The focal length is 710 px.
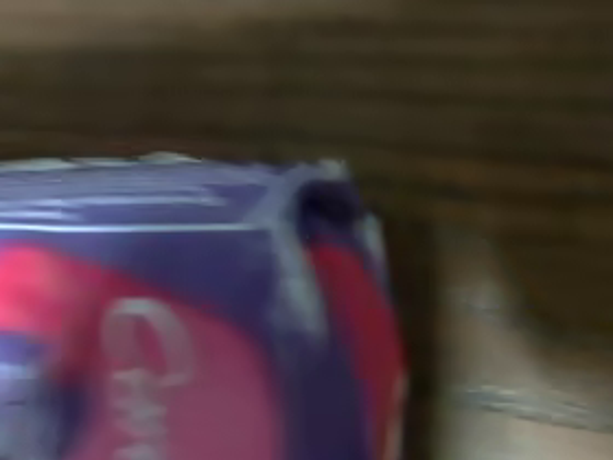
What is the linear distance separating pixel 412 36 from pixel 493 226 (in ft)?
0.111

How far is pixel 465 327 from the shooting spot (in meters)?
0.124

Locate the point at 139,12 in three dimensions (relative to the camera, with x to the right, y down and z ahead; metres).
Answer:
(-0.032, -0.041, 0.133)

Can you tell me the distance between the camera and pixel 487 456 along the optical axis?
12.5 centimetres

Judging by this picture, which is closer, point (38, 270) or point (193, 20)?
point (38, 270)

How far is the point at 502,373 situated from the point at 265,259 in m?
0.059

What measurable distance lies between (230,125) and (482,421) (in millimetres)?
68

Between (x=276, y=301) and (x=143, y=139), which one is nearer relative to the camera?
(x=276, y=301)

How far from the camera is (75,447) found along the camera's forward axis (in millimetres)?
82

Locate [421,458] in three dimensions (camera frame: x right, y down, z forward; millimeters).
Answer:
(20, 41, 128)

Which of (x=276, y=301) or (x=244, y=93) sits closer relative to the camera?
(x=276, y=301)

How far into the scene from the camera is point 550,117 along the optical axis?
0.388ft

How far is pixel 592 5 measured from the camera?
116mm

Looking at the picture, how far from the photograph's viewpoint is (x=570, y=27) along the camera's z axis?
11.7 centimetres

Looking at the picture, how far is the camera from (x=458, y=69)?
0.121 metres

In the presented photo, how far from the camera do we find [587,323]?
4.71 inches

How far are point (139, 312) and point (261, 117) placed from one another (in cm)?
5.7

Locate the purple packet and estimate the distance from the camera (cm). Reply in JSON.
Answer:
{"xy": [51, 415], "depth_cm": 8.2}
